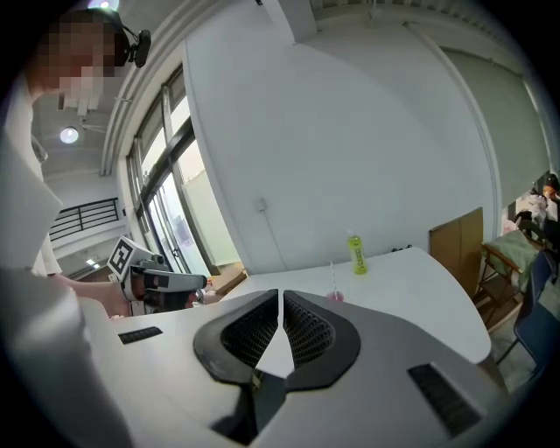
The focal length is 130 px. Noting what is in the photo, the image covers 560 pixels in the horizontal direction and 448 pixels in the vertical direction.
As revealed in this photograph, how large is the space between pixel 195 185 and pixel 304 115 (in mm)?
1505

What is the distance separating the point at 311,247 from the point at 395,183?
2.163ft

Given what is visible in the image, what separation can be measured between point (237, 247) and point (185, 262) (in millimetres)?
1672

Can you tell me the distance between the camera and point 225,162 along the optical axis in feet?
3.09

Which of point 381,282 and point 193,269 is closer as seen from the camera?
point 381,282

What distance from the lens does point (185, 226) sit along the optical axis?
1.73 meters

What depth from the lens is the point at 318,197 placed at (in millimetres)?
792

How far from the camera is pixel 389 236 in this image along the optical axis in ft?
2.28

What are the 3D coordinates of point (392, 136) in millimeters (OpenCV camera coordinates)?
(650, -523, 553)

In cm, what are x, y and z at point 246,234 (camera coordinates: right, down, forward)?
(-27.9, 7.8, 102.5)

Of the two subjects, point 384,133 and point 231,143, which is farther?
point 231,143

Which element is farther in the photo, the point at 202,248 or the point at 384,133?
the point at 202,248

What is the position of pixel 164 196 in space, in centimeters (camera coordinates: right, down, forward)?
(-204.0, -49.8, 183.1)

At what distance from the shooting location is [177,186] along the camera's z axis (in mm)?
1537

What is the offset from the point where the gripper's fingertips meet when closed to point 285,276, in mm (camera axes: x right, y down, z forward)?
(33, 279, 724)

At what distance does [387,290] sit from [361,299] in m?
0.10

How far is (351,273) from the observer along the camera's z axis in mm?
585

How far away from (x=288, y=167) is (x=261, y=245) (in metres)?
0.59

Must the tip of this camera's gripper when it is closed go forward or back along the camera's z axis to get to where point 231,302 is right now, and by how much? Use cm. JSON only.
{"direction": "back", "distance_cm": 2.1}

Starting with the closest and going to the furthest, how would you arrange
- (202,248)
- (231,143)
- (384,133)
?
(384,133) < (231,143) < (202,248)

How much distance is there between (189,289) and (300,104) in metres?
1.04

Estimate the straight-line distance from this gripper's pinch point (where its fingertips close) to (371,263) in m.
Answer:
0.67

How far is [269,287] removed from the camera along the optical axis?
757 mm

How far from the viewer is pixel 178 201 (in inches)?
66.33

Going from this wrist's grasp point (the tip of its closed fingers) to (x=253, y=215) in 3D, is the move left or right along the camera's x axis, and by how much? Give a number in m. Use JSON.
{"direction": "left", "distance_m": 0.203}

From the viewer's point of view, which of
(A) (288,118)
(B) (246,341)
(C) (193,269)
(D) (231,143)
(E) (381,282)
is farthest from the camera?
(C) (193,269)

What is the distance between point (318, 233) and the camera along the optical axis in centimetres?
84.0
